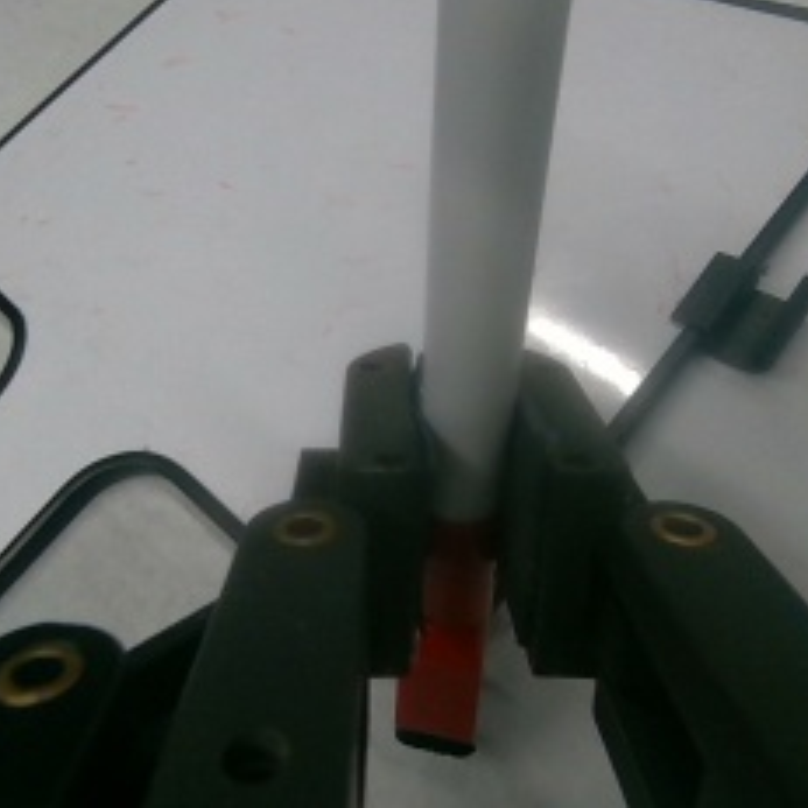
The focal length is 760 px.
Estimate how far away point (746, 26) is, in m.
0.166
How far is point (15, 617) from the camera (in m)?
0.149
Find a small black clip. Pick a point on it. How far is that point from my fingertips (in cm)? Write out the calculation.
Where the fingertips would meet: pixel (450, 432), depth ≈ 11.2 cm
Small black clip: pixel (743, 320), depth ≈ 13.2 cm
Ahead = object depth - fingertip depth = 13.2 - 11.2 = 2.0 cm
Right of the fingertips ≈ 5.3 cm
Down from the fingertips ≈ -1.8 cm
Total distance = sqrt(ahead^2 + right^2 + down^2) = sqrt(2.0^2 + 5.3^2 + (-1.8)^2) = 5.9 cm
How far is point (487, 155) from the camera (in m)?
0.068
